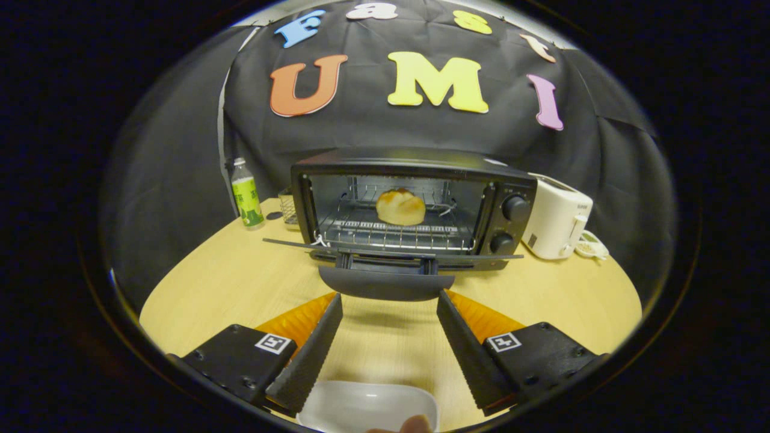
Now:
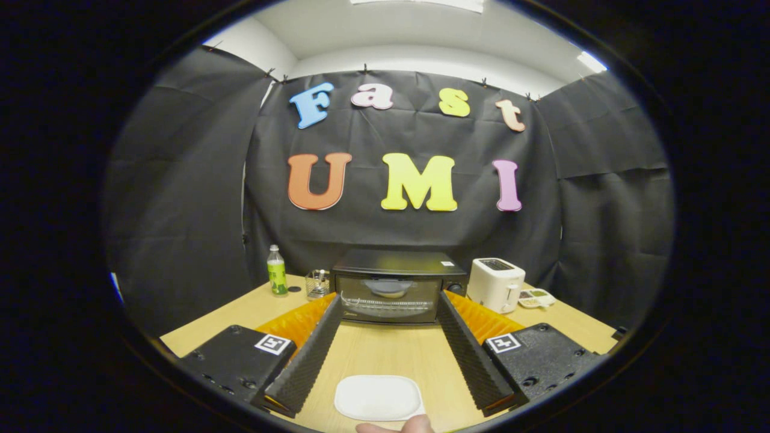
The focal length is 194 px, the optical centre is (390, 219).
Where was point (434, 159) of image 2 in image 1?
[454, 60]
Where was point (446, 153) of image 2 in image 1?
[468, 57]
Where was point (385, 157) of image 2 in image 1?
[391, 55]
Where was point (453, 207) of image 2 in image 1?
[484, 109]
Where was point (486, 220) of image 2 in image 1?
[526, 131]
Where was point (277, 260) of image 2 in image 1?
[245, 178]
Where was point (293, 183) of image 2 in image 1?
[276, 94]
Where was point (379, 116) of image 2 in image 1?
[381, 24]
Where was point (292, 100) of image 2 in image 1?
[278, 31]
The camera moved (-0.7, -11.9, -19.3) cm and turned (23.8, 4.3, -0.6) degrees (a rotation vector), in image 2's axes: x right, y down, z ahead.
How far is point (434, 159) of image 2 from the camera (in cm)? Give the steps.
Same point in image 1: (454, 60)
Lens distortion: too large to triangulate
Depth ~ 85.7 cm
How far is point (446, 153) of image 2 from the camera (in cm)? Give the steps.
Same point in image 1: (468, 57)
Lens distortion: too large to triangulate
Depth ~ 86.4 cm
